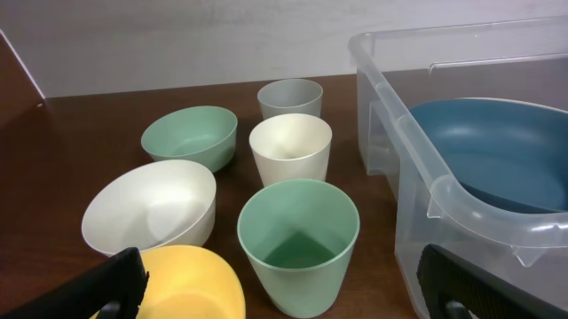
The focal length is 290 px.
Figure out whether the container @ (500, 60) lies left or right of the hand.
right
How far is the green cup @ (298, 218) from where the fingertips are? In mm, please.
about 138mm
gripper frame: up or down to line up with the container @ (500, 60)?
up
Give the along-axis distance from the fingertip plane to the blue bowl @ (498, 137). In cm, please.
about 23.5cm
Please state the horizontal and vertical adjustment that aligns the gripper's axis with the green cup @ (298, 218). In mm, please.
11mm right; 72mm down
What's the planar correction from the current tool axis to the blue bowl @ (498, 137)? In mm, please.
245mm right; 49mm down
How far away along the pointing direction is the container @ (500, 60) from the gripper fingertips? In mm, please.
about 265mm
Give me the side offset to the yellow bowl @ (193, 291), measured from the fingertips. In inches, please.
2.9in left
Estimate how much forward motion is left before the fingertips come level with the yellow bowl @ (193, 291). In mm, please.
about 91mm
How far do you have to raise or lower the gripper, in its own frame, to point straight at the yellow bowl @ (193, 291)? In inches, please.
5.0in down
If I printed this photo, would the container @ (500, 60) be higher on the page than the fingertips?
yes
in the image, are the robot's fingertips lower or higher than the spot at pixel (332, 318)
higher
